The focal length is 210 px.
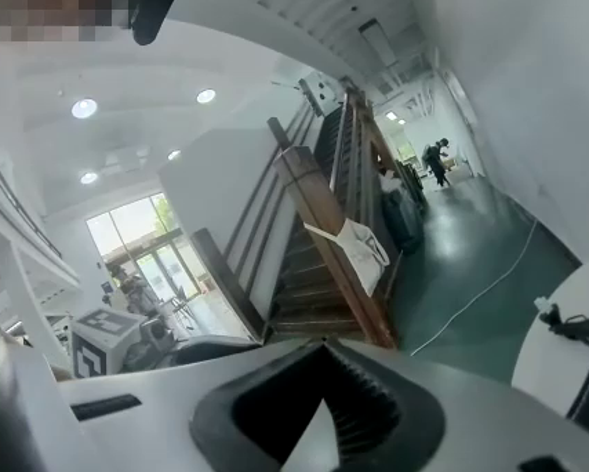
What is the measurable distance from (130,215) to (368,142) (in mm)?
7736

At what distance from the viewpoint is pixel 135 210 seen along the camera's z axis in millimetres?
6607

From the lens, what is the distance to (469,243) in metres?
1.618

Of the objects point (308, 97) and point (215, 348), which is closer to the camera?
point (215, 348)

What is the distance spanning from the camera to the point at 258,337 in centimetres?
205.8

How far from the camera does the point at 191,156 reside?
2293 mm

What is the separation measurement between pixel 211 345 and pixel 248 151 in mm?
3085

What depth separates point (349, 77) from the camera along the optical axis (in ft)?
8.512

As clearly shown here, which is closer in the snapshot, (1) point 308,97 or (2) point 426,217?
(2) point 426,217

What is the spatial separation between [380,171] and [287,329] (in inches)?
85.20

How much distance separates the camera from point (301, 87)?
4.945 m

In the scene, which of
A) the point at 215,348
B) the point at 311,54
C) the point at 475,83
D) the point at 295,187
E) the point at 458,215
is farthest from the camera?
the point at 458,215

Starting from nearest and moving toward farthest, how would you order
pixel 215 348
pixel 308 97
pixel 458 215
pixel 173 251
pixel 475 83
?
pixel 215 348 < pixel 475 83 < pixel 458 215 < pixel 308 97 < pixel 173 251

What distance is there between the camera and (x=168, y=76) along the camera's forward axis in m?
4.088

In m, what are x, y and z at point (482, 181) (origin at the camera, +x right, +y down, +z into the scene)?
(3.399, -1.034, 2.857)

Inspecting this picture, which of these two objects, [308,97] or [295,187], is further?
[308,97]

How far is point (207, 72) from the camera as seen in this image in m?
4.508

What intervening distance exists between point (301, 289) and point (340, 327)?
688 mm

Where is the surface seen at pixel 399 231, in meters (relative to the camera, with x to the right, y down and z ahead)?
(1.149, -0.056, 2.107)

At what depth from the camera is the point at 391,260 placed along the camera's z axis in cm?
193.7

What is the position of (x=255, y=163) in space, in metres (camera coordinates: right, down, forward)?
(-0.570, -1.043, 2.939)

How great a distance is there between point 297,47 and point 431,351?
2707 millimetres

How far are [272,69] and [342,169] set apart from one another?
589.5 centimetres
